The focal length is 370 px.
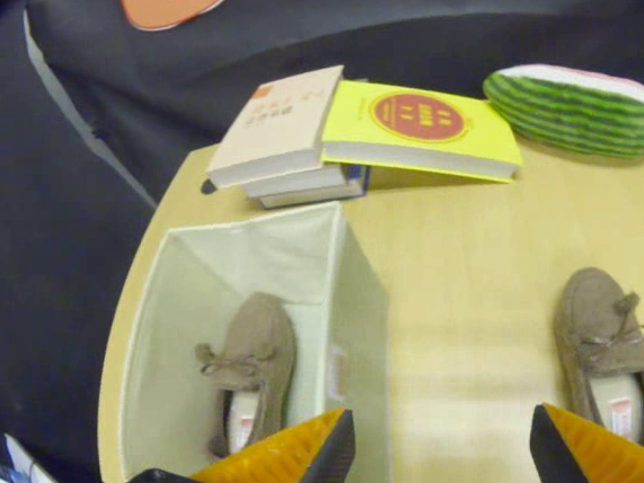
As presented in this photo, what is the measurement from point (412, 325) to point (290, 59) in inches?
24.72

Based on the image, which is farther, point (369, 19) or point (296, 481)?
point (369, 19)

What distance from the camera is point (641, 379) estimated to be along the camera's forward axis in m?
0.204

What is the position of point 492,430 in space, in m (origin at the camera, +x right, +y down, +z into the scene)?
(0.152, 0.209, 0.283)

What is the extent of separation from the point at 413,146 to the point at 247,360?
13.89 inches

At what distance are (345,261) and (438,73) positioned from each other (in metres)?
0.571

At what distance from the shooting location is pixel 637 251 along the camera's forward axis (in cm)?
33.8

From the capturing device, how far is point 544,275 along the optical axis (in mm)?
369

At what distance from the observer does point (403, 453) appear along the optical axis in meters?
0.302

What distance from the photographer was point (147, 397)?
28.9 centimetres

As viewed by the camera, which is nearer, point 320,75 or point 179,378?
point 179,378

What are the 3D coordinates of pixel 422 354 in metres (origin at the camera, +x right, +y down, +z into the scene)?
(0.102, 0.138, 0.363)

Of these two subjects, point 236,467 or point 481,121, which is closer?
point 236,467

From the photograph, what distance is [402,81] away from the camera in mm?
678

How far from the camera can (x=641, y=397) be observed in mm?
196

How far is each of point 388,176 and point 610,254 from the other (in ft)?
1.151

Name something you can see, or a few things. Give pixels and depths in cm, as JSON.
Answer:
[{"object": "wooden table", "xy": [475, 243], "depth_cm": 43.2}, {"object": "yellow book", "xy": [421, 128], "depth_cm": 48.1}, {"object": "pale fabric storage box", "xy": [340, 288], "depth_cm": 27.2}, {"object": "watermelon-slice plush", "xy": [579, 110], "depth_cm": 38.7}]

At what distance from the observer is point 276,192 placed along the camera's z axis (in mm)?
553
